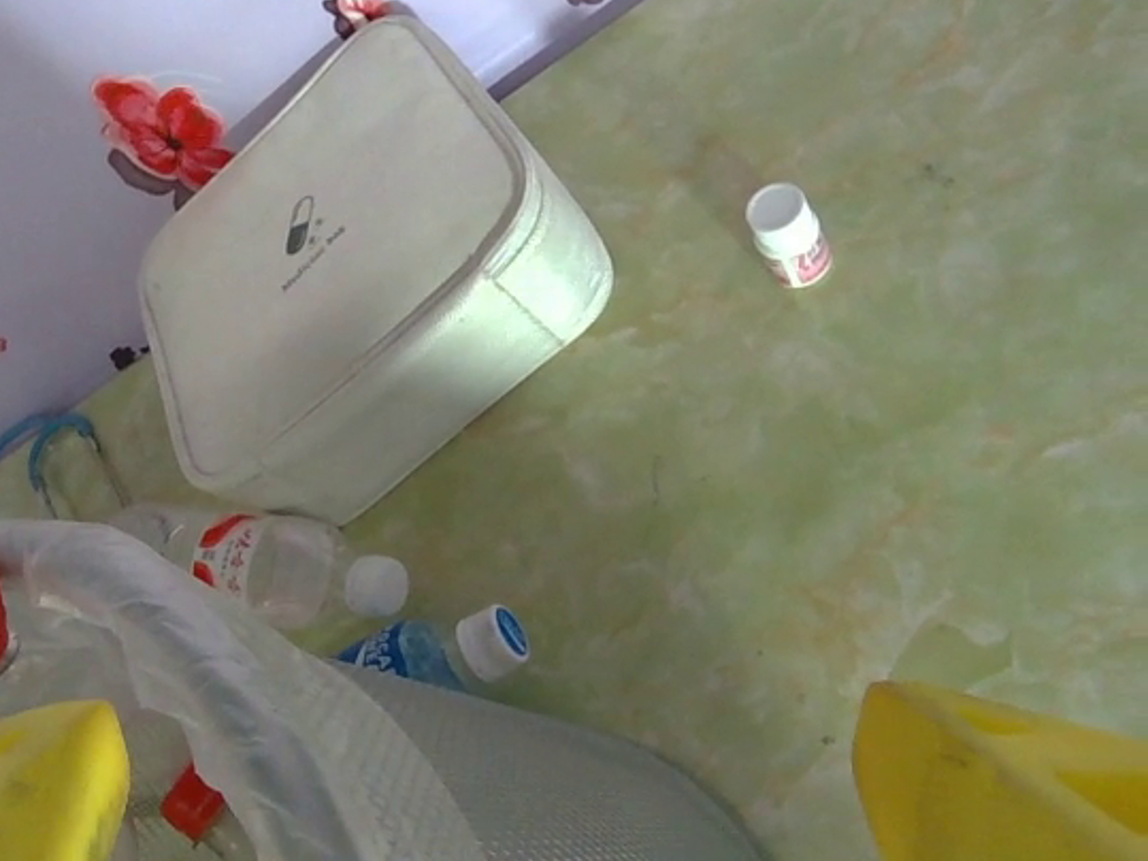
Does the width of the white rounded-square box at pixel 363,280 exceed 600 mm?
No
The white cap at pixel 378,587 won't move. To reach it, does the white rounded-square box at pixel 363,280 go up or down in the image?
Down
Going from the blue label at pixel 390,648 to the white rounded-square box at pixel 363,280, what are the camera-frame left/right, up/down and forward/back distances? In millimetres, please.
20 mm to the left; 178 mm up; 54 mm forward
